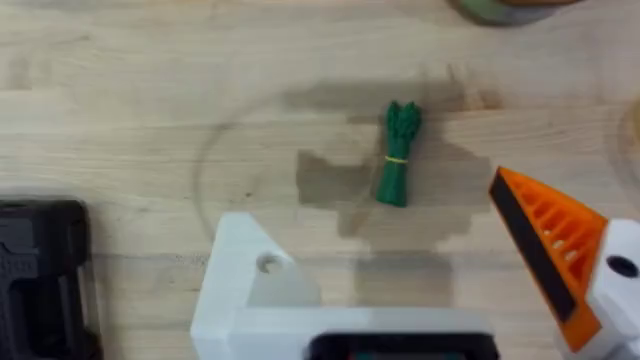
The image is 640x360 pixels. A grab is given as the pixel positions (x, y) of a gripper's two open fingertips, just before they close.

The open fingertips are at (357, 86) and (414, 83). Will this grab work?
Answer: No

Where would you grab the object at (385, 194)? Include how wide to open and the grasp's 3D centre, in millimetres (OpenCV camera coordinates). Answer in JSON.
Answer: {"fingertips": [[374, 152], [419, 157]], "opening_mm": 43, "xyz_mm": [77, -28, 354]}

